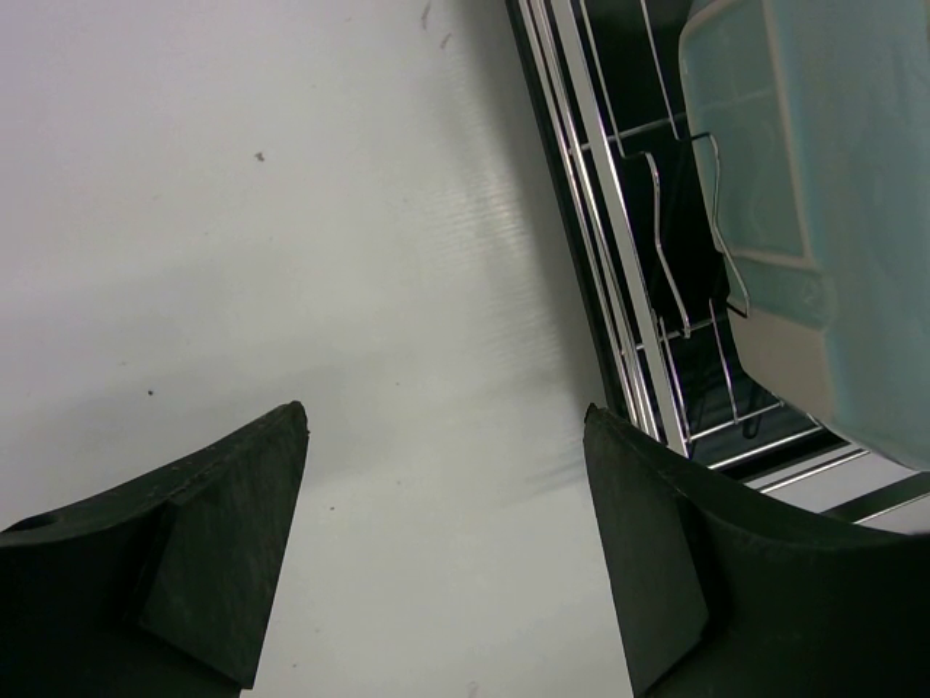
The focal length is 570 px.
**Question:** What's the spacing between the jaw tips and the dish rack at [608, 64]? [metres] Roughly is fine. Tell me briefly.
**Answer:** About 0.22 m straight-line.

